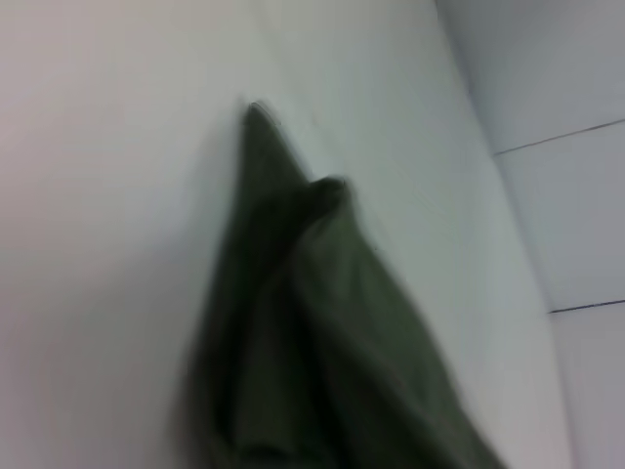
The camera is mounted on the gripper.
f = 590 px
Which is further off, point (114, 264) or point (474, 118)?
A. point (474, 118)
B. point (114, 264)
Answer: A
How far is point (37, 340) from me, looking through this camera?
A. 87 millimeters
B. 143 millimeters
Answer: B
In terms of distance from the camera, does point (426, 148) exceed point (530, 235)?
A. No
B. Yes
Answer: A
From the camera's point of view, is point (207, 393) more than 80 millimeters away?
A. No
B. Yes
Answer: B
Kindly provide the distance between point (67, 252) and point (207, 393).
A. 65 millimeters
B. 132 millimeters
C. 93 millimeters
Answer: A
Could you estimate how far point (67, 252) is from the camera?
A. 80 millimeters
B. 157 millimeters
C. 310 millimeters
Answer: B
Taking depth into account, what's the distance between point (37, 340) and point (114, 264)?
A. 64 millimeters
B. 34 millimeters
Answer: B
